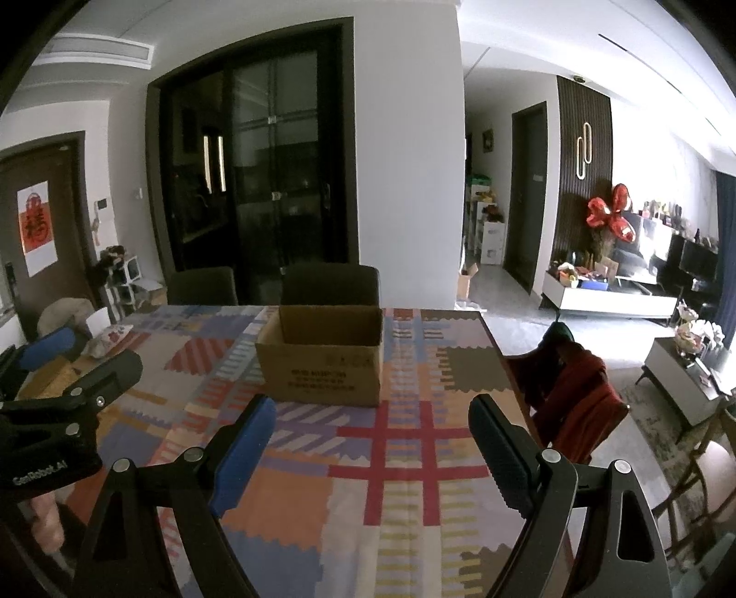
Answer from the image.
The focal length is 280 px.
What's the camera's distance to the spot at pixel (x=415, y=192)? ~143.8 centimeters
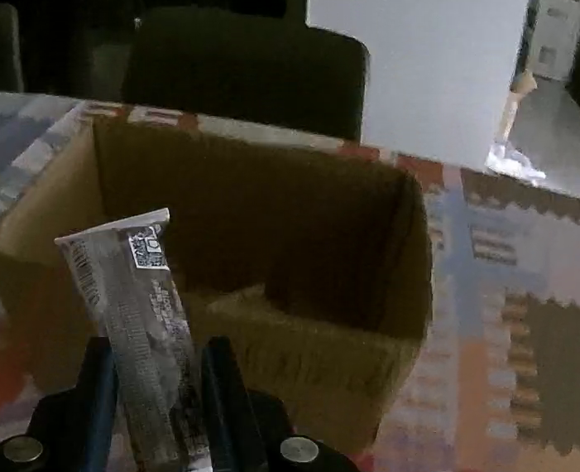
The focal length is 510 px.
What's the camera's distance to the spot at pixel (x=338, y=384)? ~24.3 centimeters
